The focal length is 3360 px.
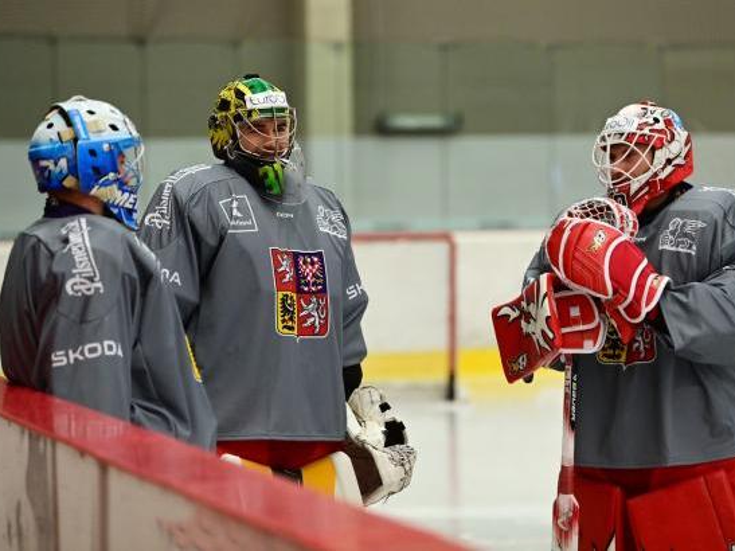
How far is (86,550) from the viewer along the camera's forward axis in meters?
4.11

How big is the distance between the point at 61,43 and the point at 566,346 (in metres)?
14.2

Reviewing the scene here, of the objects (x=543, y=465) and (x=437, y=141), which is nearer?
(x=543, y=465)

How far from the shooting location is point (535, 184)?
21.6m

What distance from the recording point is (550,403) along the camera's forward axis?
16389 millimetres

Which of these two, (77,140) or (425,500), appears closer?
(77,140)

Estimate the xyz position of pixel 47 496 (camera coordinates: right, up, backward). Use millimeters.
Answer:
(-415, -287, -4364)

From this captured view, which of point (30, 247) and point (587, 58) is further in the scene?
point (587, 58)

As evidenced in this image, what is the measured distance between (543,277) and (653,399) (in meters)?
0.38

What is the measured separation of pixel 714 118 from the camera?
21887 millimetres

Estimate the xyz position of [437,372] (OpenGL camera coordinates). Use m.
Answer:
(0.36, -0.50, -17.25)

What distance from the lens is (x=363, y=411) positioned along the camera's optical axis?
7422mm

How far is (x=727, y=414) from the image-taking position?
692 centimetres

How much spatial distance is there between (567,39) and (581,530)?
15573mm

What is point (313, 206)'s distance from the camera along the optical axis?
24.0 feet

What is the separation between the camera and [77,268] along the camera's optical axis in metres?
4.88

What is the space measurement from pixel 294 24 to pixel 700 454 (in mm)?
15573

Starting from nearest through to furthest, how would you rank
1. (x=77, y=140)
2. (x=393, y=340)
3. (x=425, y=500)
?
(x=77, y=140), (x=425, y=500), (x=393, y=340)

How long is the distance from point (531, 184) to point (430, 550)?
18.7m

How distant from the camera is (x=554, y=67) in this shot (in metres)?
21.9

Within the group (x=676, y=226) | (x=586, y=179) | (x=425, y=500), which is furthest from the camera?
(x=586, y=179)

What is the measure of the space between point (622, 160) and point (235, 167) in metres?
0.84

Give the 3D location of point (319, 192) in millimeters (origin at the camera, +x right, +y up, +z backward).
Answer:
(-107, 183, -7442)
